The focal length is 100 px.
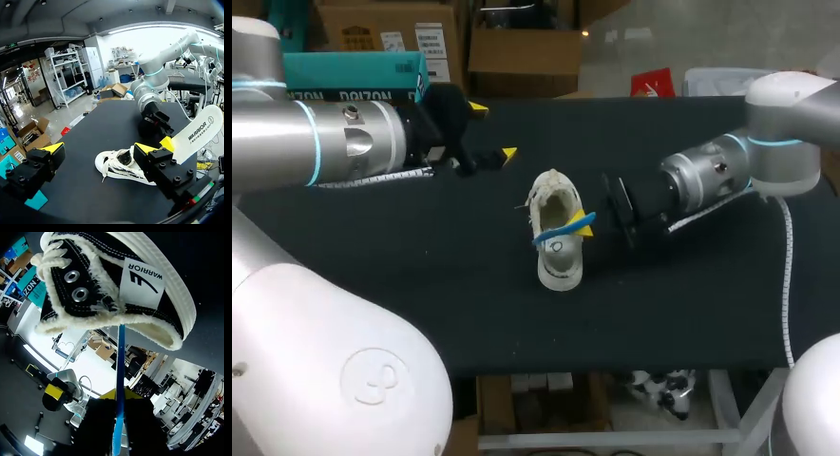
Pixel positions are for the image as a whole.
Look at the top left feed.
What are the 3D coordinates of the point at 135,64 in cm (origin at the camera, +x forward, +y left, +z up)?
(390.9, -108.8, 208.2)

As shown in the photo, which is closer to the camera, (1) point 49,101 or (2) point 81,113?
(2) point 81,113

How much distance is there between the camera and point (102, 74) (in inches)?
172.39

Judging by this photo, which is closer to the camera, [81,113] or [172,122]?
[172,122]

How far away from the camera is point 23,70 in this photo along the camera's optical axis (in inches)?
71.52

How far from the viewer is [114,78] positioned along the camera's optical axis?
3.535m

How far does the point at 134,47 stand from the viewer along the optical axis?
12.488 ft

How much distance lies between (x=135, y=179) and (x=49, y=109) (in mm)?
3655

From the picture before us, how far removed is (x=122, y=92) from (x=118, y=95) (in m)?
0.073

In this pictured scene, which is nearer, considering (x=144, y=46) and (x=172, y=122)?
(x=172, y=122)

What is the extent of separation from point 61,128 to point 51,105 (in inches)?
71.99

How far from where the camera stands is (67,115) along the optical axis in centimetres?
250.4

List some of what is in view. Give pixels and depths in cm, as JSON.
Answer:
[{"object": "shoe", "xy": [118, 163], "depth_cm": 25.1}]

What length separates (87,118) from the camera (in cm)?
67.2

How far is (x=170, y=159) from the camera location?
69 mm

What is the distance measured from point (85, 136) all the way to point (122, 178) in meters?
0.305

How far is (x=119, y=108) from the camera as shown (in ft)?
2.304

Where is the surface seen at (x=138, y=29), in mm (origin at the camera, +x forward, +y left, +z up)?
(3221, -1344, 3743)
